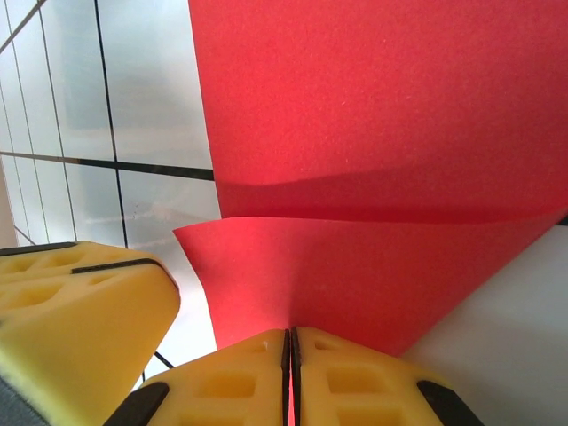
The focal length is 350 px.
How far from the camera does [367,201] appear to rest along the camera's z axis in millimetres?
79

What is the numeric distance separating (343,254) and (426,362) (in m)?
0.030

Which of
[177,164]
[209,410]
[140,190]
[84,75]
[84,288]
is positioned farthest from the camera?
[84,75]

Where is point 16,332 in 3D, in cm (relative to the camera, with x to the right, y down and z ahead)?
(-5.2, 2.2, 6.7)

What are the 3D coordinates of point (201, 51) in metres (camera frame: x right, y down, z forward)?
(-0.026, -0.052, 0.110)

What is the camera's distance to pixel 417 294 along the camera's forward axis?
73 mm

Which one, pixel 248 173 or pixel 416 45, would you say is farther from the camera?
pixel 248 173

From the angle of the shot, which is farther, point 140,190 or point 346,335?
point 140,190

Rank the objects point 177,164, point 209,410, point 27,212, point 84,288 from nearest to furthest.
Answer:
point 209,410 → point 84,288 → point 177,164 → point 27,212

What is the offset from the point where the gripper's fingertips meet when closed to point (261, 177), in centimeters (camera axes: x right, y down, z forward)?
(-0.8, -4.6, 0.8)

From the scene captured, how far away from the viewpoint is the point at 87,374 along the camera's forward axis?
0.076 metres

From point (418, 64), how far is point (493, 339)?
0.177 feet

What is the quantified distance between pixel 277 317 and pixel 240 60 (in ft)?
0.243

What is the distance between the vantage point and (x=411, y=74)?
6.7 centimetres

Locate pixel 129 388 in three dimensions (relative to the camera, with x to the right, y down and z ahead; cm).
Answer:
(-3.7, 4.1, 8.4)

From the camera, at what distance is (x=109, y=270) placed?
0.298ft

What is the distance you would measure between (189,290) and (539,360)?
0.401ft

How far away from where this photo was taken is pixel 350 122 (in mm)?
78

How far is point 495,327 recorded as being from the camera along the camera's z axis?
6.5 cm

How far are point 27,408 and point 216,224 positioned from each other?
0.064m

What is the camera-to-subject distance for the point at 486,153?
6.0cm

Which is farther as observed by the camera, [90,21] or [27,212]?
[27,212]

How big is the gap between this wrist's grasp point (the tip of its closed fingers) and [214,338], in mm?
58

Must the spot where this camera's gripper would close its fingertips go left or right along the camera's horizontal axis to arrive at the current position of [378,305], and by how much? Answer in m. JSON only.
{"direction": "right", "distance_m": 0.019}

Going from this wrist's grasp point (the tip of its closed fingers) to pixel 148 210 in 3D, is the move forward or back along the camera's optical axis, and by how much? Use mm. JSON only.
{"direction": "forward", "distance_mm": 71}

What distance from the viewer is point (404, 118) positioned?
0.226 feet

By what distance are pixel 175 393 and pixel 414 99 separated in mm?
69
